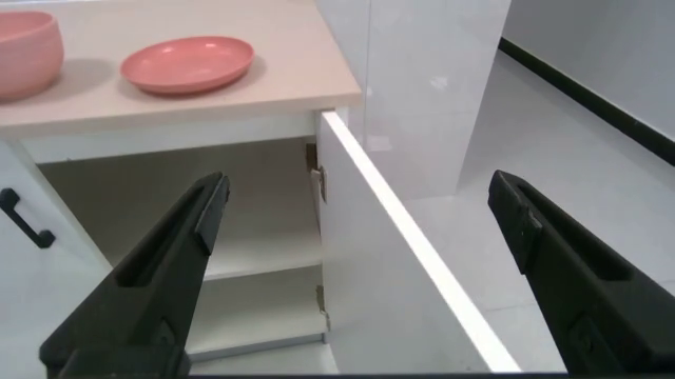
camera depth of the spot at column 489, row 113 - 172 cm.
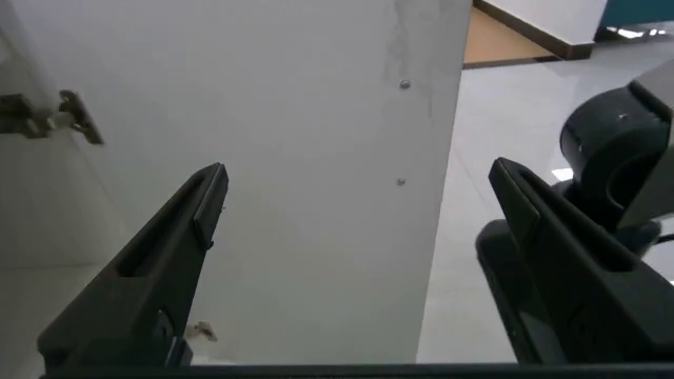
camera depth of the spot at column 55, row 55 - 32 cm.
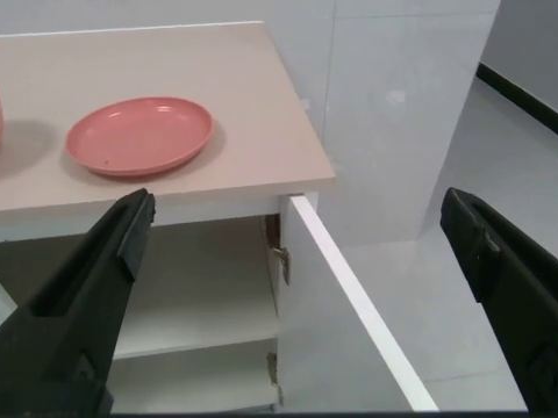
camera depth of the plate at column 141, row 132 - 48 cm.
